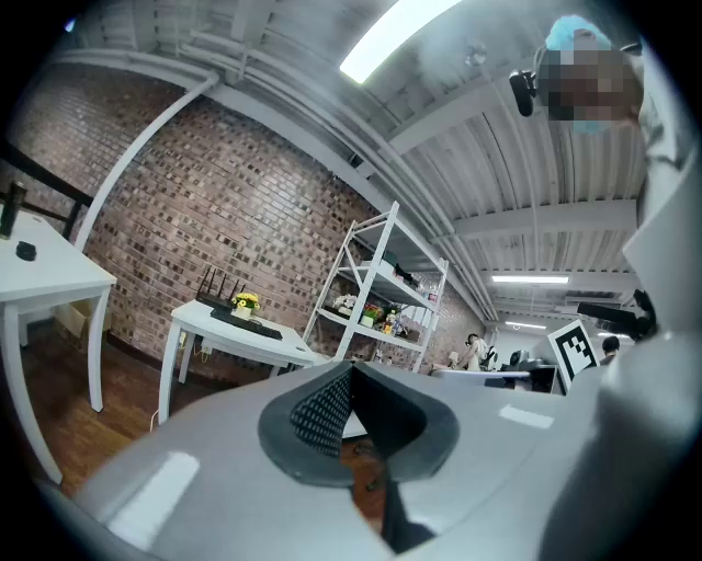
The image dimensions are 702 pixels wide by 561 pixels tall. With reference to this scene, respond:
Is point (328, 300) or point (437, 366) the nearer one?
point (328, 300)

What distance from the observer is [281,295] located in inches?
53.63

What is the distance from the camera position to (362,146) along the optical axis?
1375 mm

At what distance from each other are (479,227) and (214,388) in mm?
3509

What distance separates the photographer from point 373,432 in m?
0.078

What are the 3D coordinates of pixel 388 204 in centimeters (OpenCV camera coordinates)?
(52.8, -99.6, 205.6)

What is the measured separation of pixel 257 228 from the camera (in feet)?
4.072

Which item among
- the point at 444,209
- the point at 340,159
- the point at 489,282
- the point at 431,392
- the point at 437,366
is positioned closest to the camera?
the point at 431,392

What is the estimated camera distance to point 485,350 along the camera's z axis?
2.564 metres

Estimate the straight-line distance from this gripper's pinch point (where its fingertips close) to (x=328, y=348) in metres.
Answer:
1.654

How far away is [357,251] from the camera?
179.1cm

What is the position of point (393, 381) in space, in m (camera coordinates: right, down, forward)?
(0.023, 0.055, 0.078)

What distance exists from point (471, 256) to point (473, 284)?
1.883ft

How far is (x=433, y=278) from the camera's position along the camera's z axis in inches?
101.98

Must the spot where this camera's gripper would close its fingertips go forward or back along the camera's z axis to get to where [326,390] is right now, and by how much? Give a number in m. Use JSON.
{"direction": "back", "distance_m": 0.038}

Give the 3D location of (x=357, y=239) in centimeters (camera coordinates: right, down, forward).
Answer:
(8.5, -42.5, 173.0)

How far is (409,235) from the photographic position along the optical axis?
129.0 cm

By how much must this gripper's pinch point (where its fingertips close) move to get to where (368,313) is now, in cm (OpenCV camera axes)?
(14.1, 22.0, 116.8)

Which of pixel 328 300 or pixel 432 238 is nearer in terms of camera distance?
pixel 328 300

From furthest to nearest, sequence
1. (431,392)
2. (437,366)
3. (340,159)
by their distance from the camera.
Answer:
(437,366) → (340,159) → (431,392)

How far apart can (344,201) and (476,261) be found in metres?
3.133

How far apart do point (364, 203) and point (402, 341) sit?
1.537 meters

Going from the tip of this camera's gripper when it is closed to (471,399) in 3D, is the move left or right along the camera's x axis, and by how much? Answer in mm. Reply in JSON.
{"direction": "right", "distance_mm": 41}

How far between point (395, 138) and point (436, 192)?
3.675 feet

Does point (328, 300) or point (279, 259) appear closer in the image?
point (279, 259)

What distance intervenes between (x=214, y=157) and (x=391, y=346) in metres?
2.828

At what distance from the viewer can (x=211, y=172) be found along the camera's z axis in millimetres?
986
